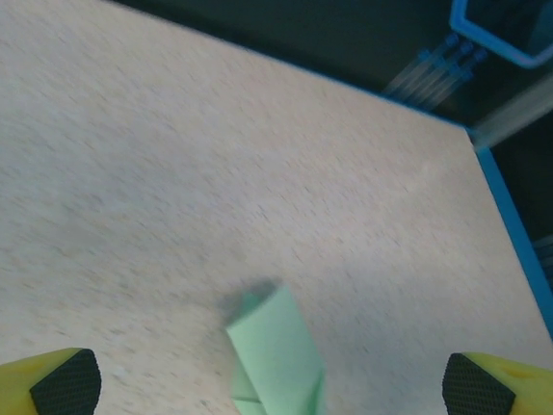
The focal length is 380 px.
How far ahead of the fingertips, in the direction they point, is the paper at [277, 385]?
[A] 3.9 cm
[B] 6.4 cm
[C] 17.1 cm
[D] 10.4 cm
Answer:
[C]
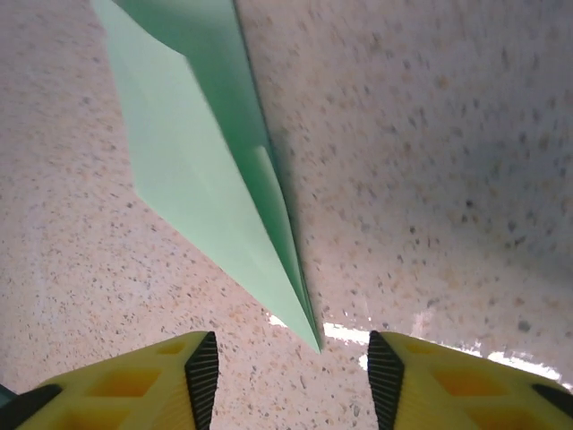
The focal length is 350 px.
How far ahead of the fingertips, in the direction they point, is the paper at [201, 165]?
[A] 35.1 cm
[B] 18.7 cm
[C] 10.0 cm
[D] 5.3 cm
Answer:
[C]
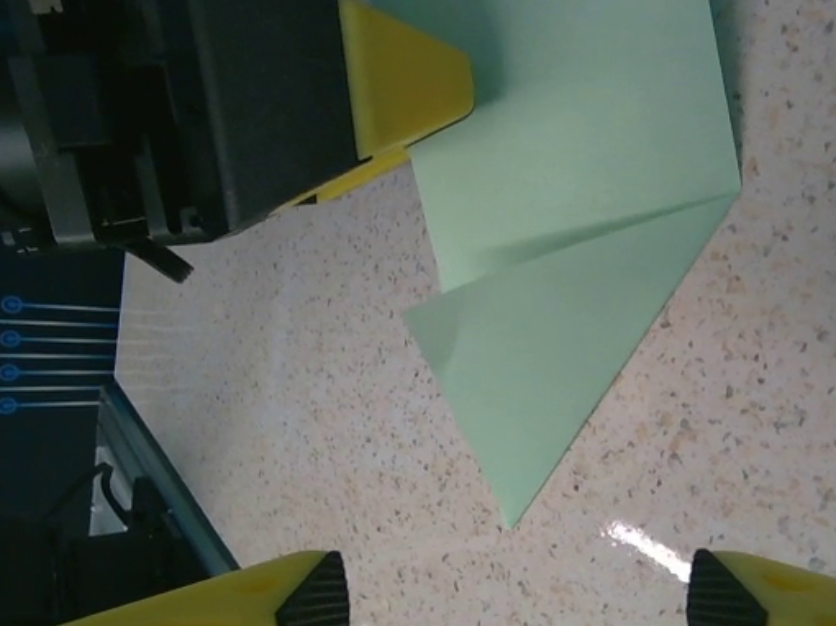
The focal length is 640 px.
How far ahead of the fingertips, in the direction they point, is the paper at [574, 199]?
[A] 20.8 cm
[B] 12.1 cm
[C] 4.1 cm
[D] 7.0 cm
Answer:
[B]
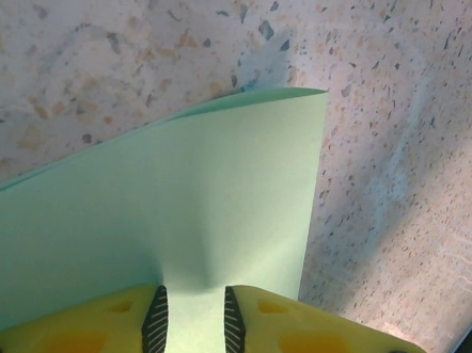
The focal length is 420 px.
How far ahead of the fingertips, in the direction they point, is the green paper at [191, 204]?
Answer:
0.6 cm
